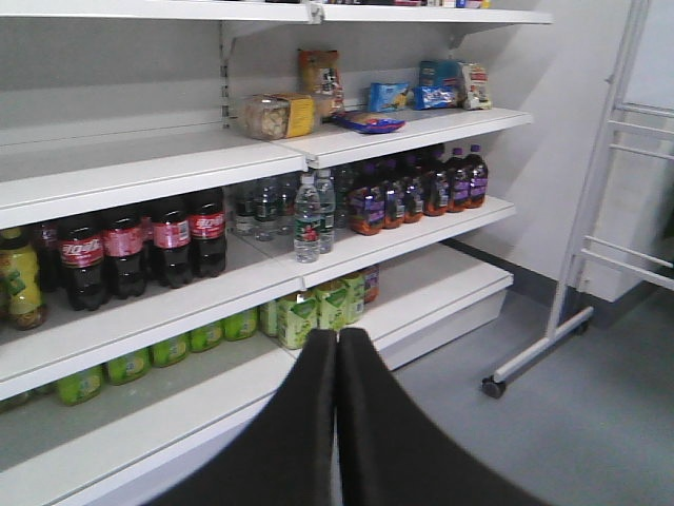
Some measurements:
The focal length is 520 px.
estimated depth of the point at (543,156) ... 1.8 m
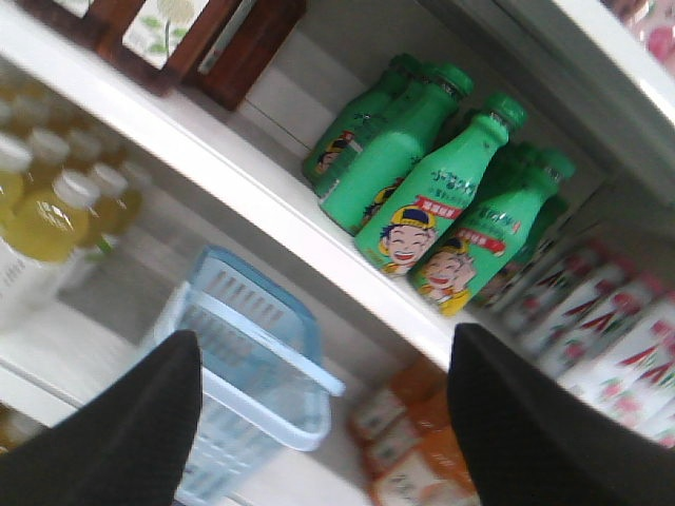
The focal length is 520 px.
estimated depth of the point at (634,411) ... 0.7 m
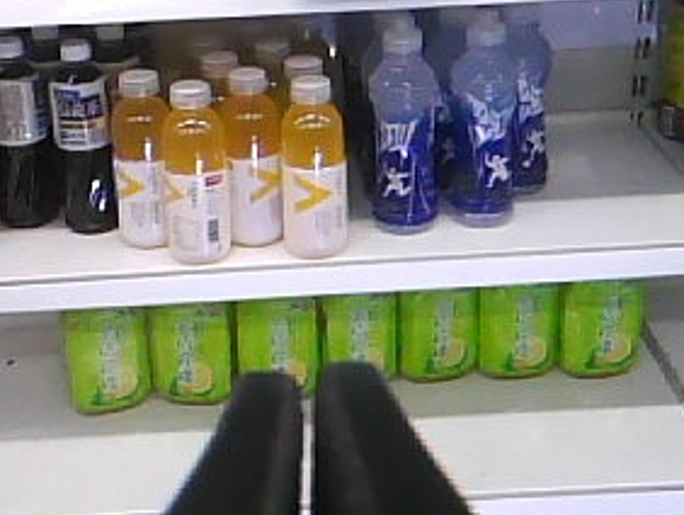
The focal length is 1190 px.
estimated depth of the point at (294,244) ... 1.2 m
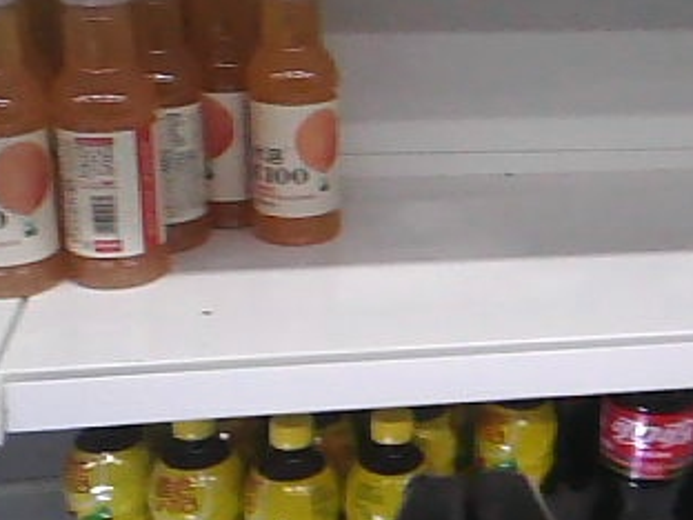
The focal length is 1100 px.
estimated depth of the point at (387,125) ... 1.0 m
